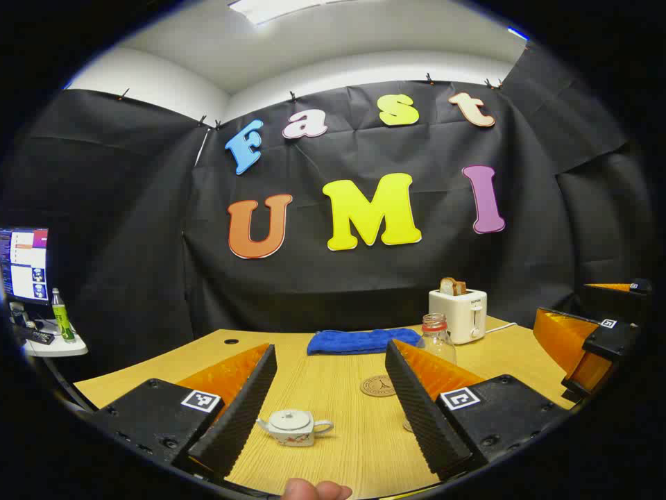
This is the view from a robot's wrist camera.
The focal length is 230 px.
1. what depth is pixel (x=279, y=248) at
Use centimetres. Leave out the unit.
86.3
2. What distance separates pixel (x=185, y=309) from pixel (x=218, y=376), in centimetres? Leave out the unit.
101.5
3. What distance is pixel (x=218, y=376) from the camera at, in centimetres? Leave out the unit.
8.8
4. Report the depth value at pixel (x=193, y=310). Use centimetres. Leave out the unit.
86.8
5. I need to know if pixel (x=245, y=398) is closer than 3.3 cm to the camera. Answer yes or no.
No.
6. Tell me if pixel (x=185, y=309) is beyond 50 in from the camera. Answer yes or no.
No.
